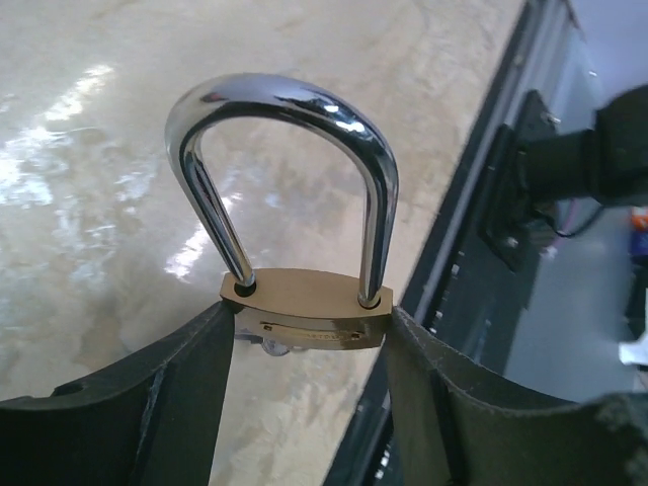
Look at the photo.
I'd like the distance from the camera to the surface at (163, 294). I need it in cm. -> Roughly 18.1cm from the viewpoint.
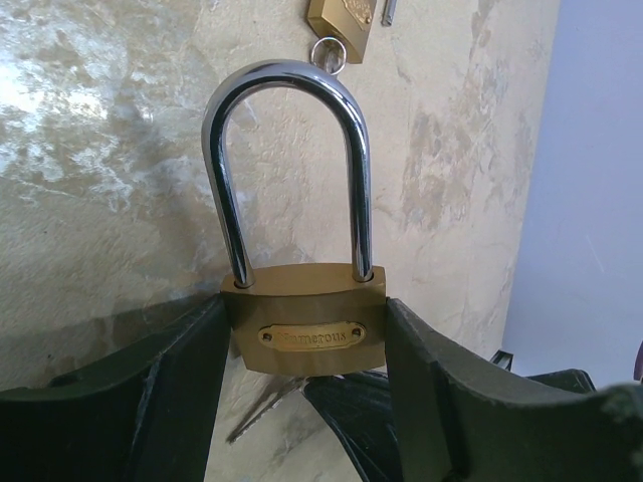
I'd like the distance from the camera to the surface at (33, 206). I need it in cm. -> Roughly 9.8cm from the viewpoint.
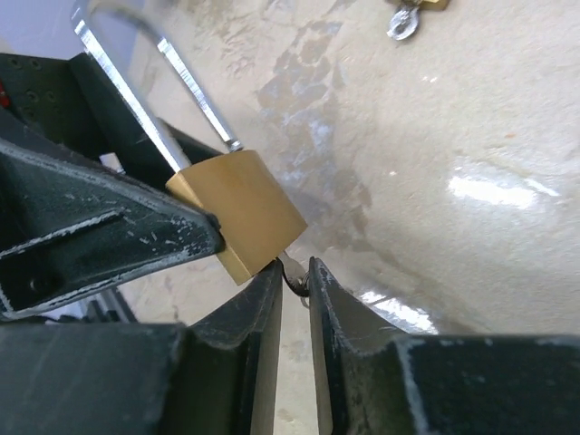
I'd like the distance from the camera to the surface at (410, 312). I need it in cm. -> Roughly 16.3cm from the viewpoint.
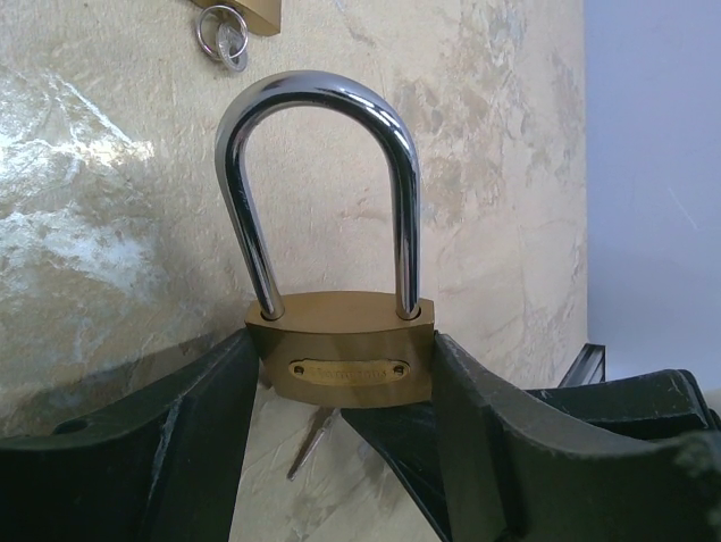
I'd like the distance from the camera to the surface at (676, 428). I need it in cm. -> Roughly 14.6cm from the viewpoint.
